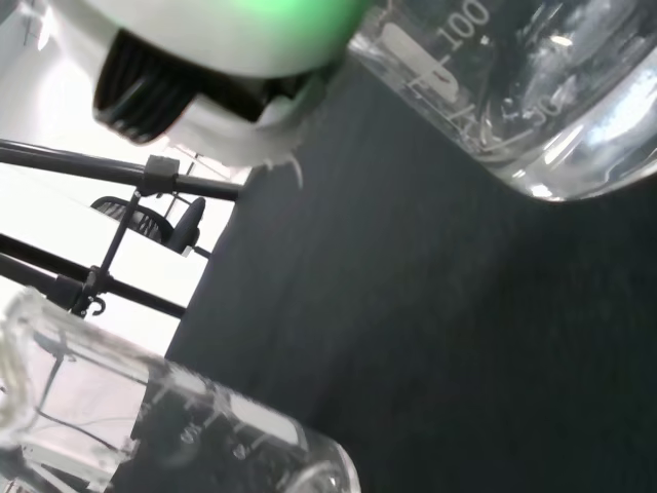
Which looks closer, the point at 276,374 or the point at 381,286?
the point at 381,286

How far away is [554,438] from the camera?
0.396 feet

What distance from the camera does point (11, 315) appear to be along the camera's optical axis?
0.457 ft

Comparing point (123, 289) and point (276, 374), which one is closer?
point (276, 374)

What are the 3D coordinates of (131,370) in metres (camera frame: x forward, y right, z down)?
(0.148, -0.047, 0.029)

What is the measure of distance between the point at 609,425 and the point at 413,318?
0.273 ft

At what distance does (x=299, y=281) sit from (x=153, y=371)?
6.21 inches

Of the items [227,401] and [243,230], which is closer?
[227,401]

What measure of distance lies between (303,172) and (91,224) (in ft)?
6.860

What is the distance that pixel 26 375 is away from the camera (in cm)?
13.0

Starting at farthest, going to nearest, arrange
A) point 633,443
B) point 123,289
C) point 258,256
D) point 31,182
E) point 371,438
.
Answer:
point 31,182 > point 123,289 > point 258,256 > point 371,438 > point 633,443

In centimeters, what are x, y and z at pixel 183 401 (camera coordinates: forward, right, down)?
(15.3, -3.6, 3.7)

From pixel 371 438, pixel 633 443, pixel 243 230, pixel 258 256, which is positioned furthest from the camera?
pixel 243 230

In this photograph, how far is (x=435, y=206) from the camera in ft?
0.704

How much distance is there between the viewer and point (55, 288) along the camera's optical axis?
702mm

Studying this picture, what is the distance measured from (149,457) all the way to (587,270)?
105 millimetres

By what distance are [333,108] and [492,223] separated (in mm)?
278

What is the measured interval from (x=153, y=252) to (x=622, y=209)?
286.2 centimetres

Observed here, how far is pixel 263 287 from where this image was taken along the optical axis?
14.27 inches

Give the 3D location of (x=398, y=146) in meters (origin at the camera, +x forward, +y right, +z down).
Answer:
(0.279, 0.030, -0.045)

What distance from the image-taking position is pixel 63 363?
13.8 cm

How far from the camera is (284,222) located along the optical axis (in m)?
0.393

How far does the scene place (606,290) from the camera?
128 mm
